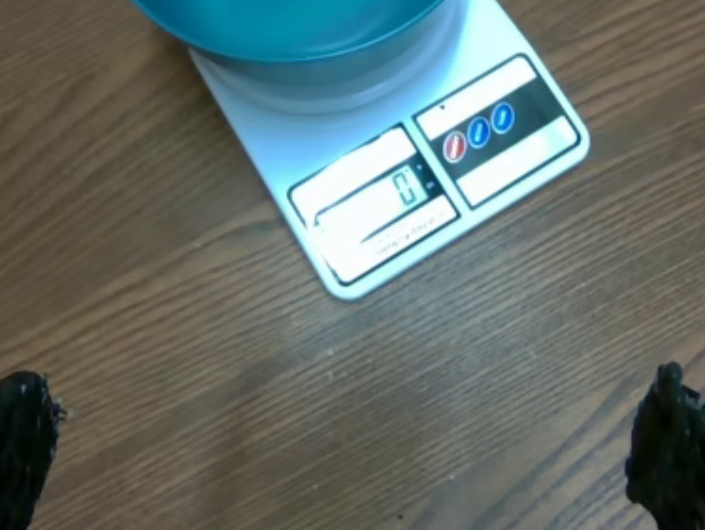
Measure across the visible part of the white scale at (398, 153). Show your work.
Physical size ~ 15.0 cm
Edge pixels: (267, 181), (516, 30)
Size in pixels = sqrt((516 - 267)**2 + (181 - 30)**2) = 291 px
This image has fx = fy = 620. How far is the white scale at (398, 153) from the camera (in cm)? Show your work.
Depth = focal length * physical size / size in pixels = 620 * 15.0 / 291 = 32.0 cm
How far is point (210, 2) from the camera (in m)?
0.305
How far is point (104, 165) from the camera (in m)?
0.336
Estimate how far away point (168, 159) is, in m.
0.334
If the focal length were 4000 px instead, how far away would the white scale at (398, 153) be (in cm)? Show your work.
Depth = focal length * physical size / size in pixels = 4000 * 15.0 / 291 = 206.2 cm
